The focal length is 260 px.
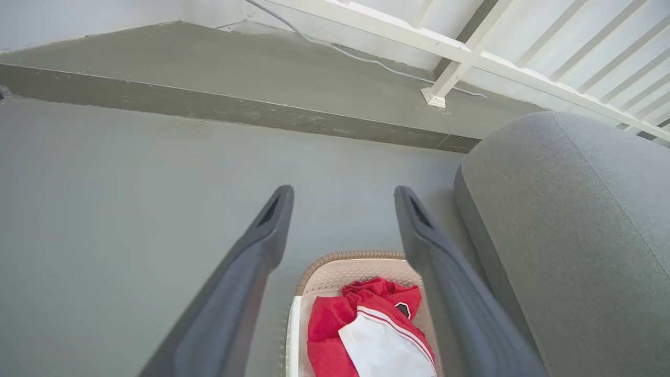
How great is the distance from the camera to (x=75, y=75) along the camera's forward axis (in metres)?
0.43

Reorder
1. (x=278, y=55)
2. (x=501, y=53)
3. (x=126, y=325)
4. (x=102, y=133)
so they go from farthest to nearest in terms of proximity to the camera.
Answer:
(x=501, y=53), (x=278, y=55), (x=102, y=133), (x=126, y=325)

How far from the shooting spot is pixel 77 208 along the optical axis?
385 mm

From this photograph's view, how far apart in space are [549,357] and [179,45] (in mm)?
946

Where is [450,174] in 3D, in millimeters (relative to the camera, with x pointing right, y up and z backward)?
(353, 17, -766)

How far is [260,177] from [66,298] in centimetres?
34.3

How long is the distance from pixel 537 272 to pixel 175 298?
0.60m

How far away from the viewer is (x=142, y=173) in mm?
452

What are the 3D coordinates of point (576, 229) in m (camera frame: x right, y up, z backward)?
(0.389, -0.079, -0.392)

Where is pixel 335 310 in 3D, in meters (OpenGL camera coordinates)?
(0.002, -0.203, -0.394)

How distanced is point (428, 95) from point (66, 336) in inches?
37.23

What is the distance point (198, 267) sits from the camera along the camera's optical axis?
0.40 meters

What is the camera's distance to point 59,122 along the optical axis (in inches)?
17.46

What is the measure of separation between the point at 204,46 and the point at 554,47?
1009 millimetres

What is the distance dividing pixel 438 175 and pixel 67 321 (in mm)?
813

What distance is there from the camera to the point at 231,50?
611mm

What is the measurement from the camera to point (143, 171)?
455 millimetres

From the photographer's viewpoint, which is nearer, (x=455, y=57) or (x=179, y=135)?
(x=179, y=135)

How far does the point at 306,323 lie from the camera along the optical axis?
1.255 feet

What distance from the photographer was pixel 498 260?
0.51 metres

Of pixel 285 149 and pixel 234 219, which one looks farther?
pixel 285 149

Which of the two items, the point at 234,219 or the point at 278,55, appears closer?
the point at 234,219

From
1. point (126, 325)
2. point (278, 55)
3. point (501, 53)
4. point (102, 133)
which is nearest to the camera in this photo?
point (126, 325)
